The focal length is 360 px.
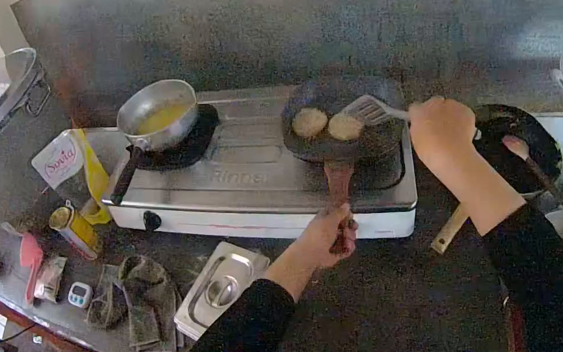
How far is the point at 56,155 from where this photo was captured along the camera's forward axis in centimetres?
73.8

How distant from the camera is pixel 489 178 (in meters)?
0.343

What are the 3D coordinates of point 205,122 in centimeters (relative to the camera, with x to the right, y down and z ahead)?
(-18.2, -12.3, 83.2)

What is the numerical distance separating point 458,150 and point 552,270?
1.263ft

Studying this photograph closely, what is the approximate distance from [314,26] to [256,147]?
0.382 m

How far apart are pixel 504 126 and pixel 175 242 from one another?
866mm

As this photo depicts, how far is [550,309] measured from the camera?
0.474 metres

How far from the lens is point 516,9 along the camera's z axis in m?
0.732

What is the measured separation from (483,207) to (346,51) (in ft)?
2.332

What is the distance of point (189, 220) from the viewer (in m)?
0.779

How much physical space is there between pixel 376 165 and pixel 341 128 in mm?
101

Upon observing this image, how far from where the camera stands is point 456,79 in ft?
3.053

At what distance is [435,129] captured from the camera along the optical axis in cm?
39.0

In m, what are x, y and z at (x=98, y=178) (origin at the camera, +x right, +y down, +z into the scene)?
(-0.463, 0.018, 0.826)

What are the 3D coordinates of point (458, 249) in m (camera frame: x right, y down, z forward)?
(0.312, 0.141, 0.578)

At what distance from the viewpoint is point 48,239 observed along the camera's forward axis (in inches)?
31.66

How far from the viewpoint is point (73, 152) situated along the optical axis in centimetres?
75.9
